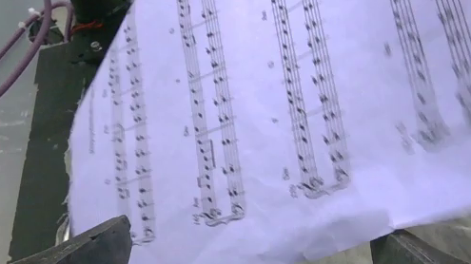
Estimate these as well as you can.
How far past the fingertips, in the pointing direction, is the white page? In cm, please.
2.2 cm along the approach axis.
